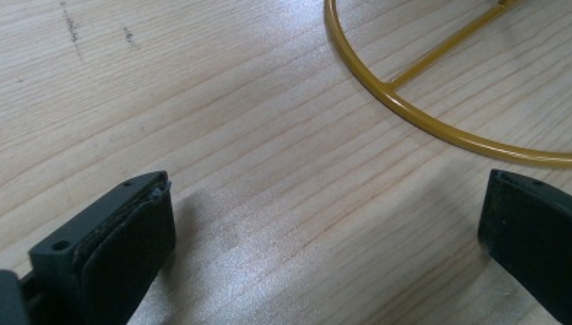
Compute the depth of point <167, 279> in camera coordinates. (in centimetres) 10.0
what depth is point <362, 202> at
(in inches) 4.4
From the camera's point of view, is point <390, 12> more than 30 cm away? Nope.
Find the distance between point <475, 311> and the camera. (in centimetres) 9.5
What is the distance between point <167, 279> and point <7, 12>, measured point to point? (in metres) 0.160
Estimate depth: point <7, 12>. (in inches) 6.2
